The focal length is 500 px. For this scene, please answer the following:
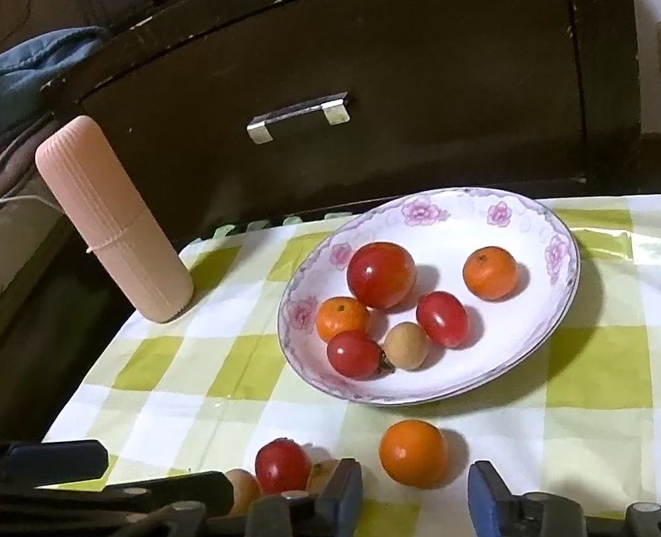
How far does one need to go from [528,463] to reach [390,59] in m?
0.308

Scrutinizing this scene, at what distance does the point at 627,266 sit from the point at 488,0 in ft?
0.704

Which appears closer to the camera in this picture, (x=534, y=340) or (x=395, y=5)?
(x=534, y=340)

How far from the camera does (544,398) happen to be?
0.759 feet

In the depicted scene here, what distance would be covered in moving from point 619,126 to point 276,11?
287 millimetres

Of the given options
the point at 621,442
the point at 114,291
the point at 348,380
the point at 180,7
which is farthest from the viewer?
the point at 114,291

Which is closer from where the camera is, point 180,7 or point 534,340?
point 534,340

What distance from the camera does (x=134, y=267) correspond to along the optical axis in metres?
0.393

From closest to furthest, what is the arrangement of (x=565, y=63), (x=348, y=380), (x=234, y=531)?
(x=234, y=531), (x=348, y=380), (x=565, y=63)

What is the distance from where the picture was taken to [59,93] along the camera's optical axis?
45.6cm

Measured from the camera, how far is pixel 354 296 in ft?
1.027

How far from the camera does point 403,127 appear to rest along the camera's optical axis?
40.7 centimetres

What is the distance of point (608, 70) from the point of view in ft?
1.044

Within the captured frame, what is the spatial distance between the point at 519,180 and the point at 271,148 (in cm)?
22.3

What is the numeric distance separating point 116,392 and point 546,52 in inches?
16.87

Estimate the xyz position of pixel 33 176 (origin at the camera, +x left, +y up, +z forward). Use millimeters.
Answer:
(327, 114, 473)

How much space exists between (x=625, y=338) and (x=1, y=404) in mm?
518

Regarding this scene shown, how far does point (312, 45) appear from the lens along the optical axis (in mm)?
378

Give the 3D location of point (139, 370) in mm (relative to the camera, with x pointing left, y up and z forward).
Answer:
(162, -78, 391)

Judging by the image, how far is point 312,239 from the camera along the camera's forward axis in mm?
432

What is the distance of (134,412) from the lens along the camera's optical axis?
35.1cm

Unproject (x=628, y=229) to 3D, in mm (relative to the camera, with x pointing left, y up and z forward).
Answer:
(-192, 33, 286)

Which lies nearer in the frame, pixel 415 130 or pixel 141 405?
pixel 141 405
